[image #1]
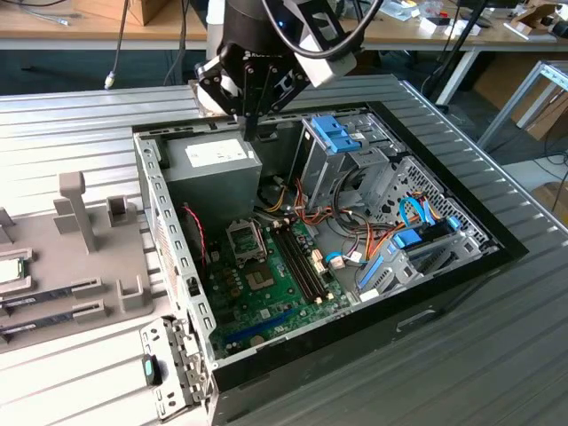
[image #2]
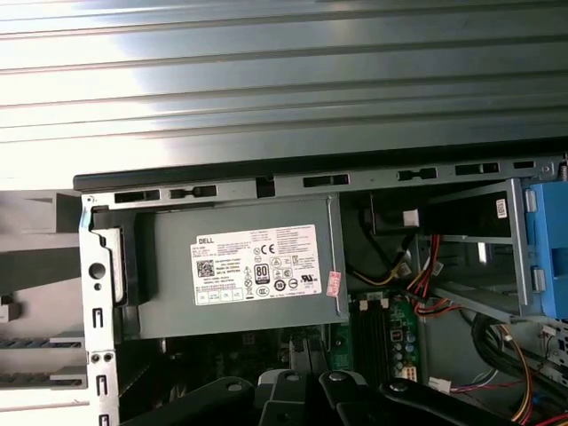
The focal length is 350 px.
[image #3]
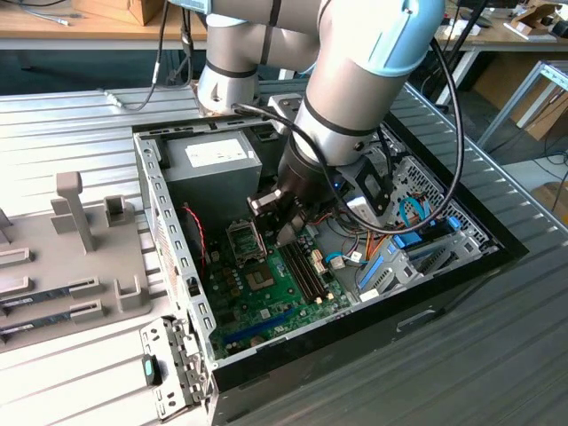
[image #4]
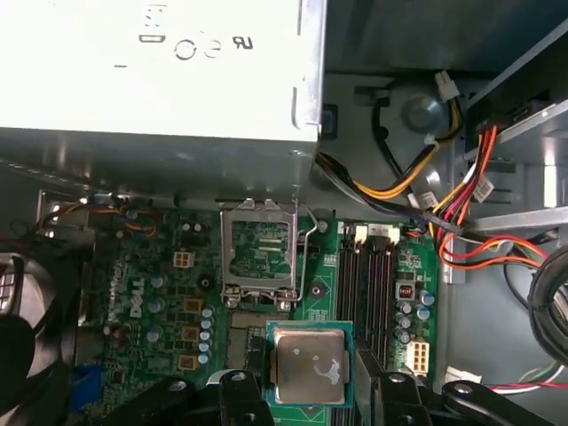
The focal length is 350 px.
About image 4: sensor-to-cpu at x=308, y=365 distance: 15.2 centimeters
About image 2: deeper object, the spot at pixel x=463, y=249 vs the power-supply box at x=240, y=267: the spot at pixel x=463, y=249
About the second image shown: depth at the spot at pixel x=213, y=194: 20.7 centimeters
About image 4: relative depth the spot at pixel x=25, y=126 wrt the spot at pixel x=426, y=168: -14.8 centimeters
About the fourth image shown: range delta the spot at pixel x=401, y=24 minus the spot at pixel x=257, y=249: -4.5 centimeters
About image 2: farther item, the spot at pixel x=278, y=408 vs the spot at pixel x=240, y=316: the spot at pixel x=240, y=316
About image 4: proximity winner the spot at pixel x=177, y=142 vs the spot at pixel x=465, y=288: the spot at pixel x=177, y=142
